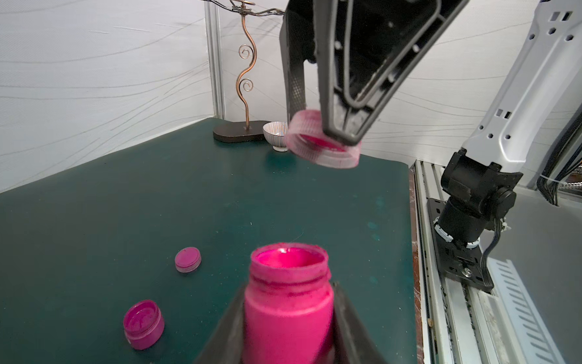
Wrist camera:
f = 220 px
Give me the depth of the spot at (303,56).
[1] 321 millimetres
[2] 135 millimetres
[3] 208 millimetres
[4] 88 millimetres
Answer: [2]
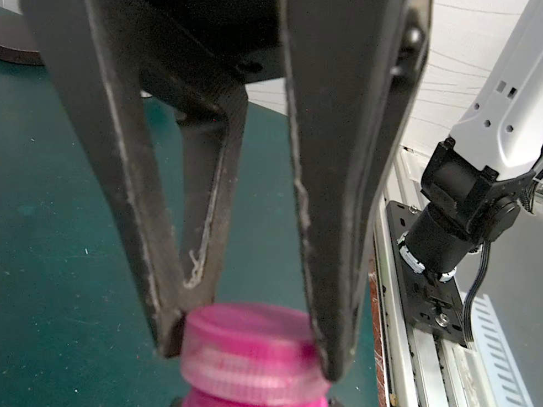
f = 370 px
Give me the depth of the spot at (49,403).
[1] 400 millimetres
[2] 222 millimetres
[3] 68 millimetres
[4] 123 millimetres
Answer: [2]
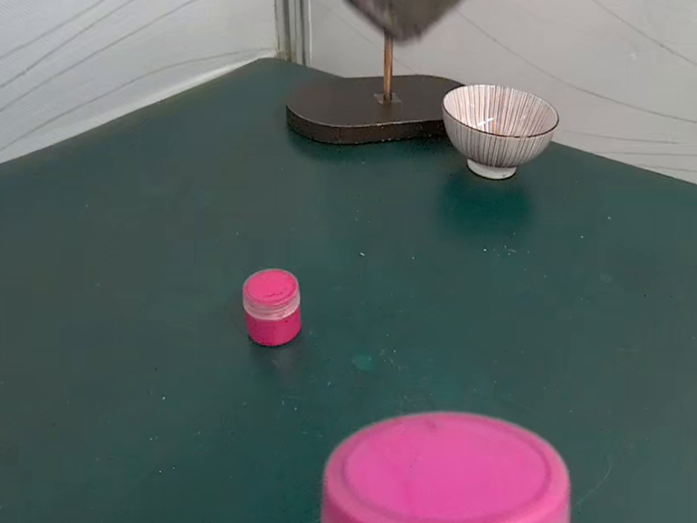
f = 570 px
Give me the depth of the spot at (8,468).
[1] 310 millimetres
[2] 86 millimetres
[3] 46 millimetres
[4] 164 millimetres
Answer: [1]
